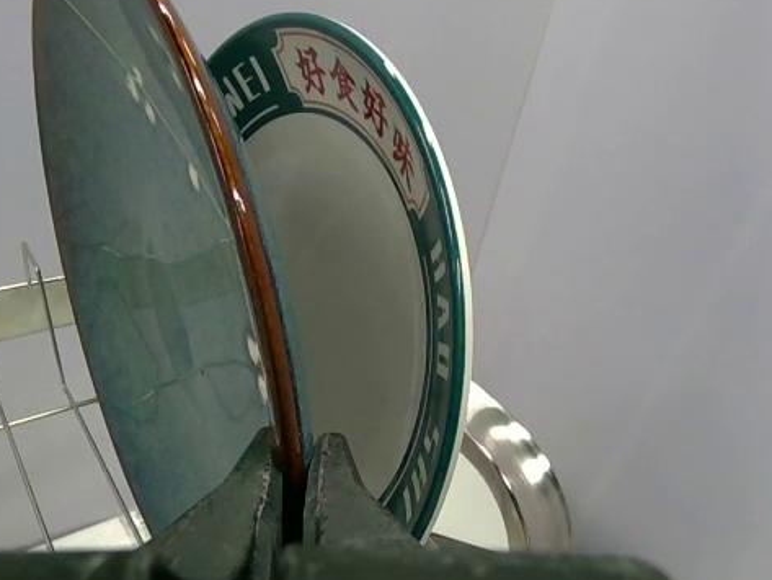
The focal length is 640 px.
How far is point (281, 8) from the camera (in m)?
0.443
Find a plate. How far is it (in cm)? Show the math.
Position in the image: (350, 175)
Edges: (300, 15), (437, 509)
Apparent size = √((437 - 300)² + (509 - 15)²) = 513 px
Real size ≈ 14.2 cm
Depth = focal length × real size / apparent size = 640 × 14.2 / 513 = 17.7 cm
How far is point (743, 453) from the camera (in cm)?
53.9
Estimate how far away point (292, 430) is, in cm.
12.1
